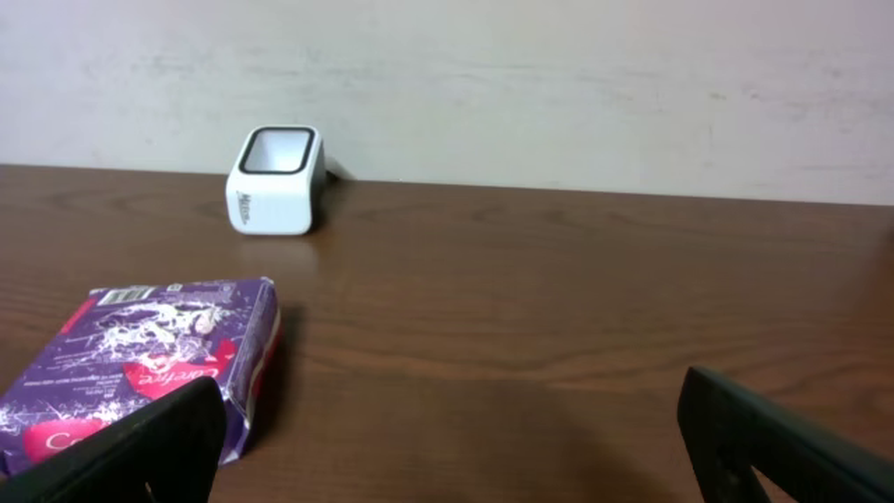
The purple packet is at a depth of 26.4 cm.
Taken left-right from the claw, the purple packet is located 17.3 cm left.
